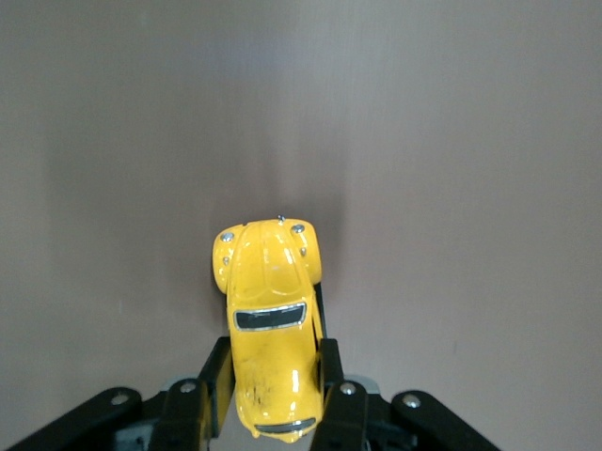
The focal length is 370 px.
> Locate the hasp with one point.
No hasp visible
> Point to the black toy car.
Not found
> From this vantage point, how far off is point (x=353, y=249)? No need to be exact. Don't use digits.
One hundred seventy-seven millimetres
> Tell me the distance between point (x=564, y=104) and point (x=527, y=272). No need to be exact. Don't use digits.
Eighty-five millimetres
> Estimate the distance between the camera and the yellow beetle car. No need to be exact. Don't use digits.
One hundred forty-two millimetres
